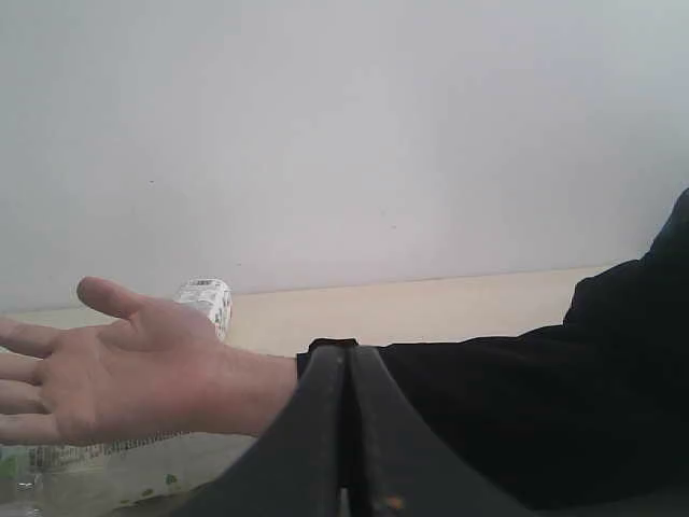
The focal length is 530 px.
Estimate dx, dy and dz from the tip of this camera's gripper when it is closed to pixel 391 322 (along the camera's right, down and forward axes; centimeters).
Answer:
(5.5, 6.5, 49.3)

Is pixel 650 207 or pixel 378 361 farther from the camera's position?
pixel 650 207

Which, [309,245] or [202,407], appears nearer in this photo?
[202,407]

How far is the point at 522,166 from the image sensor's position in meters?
0.672

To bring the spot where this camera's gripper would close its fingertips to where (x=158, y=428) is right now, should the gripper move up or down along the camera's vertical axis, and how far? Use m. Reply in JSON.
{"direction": "down", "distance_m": 0.069}

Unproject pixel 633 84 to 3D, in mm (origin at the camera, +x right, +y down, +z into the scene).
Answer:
(348, -183, 640)

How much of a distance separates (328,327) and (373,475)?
1.780 feet

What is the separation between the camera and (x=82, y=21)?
1.924ft

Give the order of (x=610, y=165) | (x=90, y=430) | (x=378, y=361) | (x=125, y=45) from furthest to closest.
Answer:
(x=610, y=165) → (x=125, y=45) → (x=90, y=430) → (x=378, y=361)

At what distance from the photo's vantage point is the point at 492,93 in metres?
0.636

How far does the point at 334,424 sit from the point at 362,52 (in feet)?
1.905

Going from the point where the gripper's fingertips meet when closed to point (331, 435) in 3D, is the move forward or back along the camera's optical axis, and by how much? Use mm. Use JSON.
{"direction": "back", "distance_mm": 40}

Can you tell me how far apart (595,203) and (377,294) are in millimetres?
308

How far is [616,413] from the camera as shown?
307mm

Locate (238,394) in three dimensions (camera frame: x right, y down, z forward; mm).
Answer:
(-57, 86, 293)

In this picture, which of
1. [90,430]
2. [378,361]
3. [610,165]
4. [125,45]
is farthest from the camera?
[610,165]

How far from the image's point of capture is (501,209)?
0.692m

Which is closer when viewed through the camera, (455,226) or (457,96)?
(457,96)

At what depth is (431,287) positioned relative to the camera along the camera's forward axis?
69.5 cm

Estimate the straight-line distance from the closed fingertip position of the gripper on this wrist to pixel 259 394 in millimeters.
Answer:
187

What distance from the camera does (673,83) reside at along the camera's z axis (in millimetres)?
642

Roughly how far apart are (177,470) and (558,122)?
1.835 ft

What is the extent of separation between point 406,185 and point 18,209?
48.3cm

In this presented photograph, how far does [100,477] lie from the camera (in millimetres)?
375

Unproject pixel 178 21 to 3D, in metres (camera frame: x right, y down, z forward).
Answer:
(-0.182, -0.239, 0.591)

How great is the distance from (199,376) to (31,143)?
483mm

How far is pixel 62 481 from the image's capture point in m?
0.368
